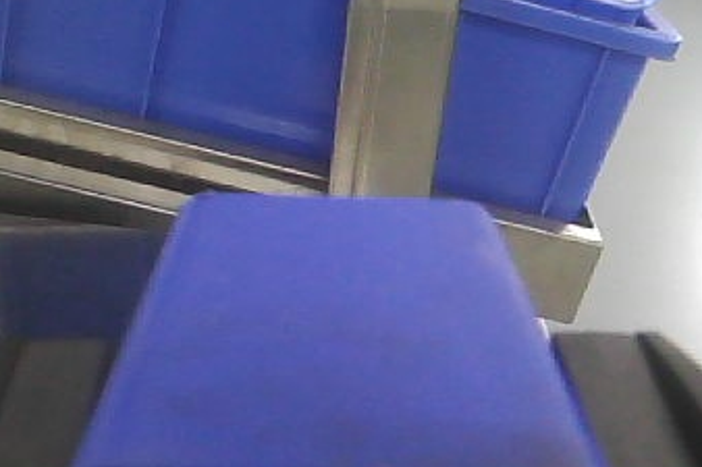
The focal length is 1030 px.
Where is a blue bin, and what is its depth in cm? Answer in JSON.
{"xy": [337, 461], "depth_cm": 7.4}
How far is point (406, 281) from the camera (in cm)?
10.0
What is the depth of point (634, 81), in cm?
63.0
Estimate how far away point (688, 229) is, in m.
2.359
